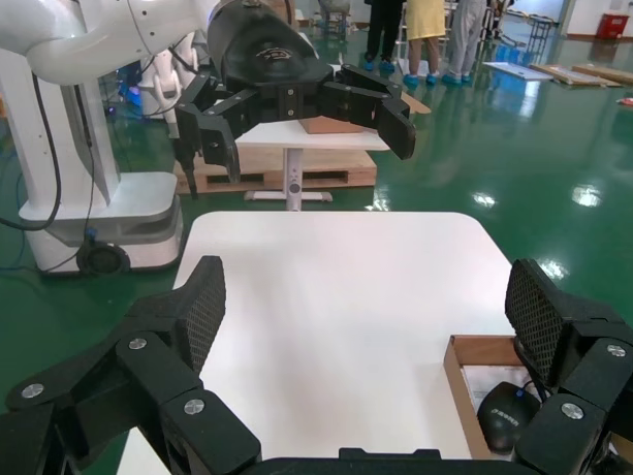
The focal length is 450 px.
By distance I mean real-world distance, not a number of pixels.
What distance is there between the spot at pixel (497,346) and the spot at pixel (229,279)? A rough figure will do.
Approximately 42 centimeters
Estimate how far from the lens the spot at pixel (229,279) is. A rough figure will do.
Approximately 75 centimeters
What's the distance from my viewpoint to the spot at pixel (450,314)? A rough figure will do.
Approximately 65 centimeters
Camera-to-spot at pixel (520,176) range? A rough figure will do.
Approximately 276 centimeters
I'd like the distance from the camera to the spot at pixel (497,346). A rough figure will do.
Approximately 56 centimeters
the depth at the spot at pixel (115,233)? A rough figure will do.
Approximately 174 centimeters
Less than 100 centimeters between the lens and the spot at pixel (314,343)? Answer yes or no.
Yes
